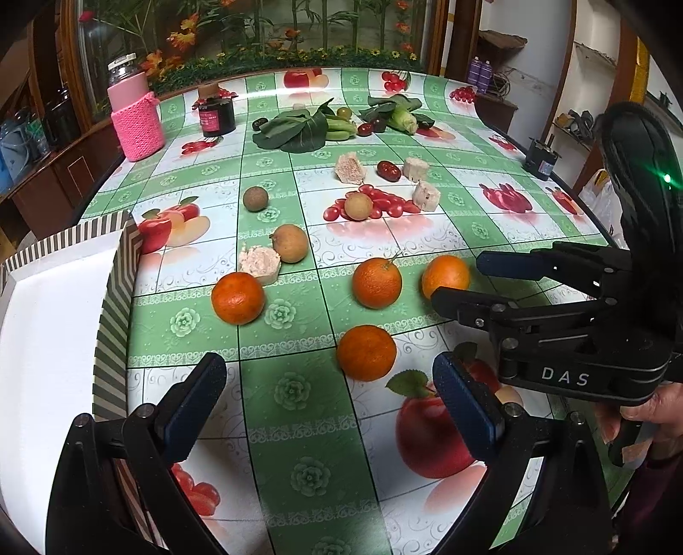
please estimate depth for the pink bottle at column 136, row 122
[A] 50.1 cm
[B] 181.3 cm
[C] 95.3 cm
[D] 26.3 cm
[D] 26.3 cm
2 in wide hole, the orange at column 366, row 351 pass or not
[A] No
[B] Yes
[B] Yes
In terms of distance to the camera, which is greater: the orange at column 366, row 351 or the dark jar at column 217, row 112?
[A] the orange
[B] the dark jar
[B] the dark jar
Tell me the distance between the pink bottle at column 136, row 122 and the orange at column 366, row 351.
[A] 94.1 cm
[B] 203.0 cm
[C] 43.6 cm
[C] 43.6 cm
